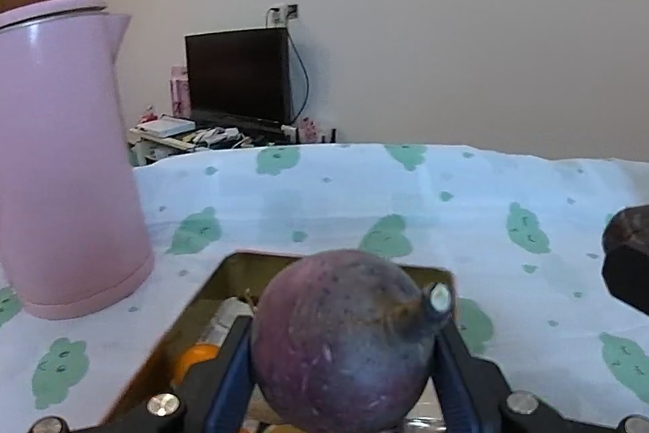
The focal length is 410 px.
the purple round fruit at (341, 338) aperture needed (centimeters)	4.5
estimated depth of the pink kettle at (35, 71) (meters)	0.197
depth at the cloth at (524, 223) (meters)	0.386
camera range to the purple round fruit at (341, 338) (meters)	0.086
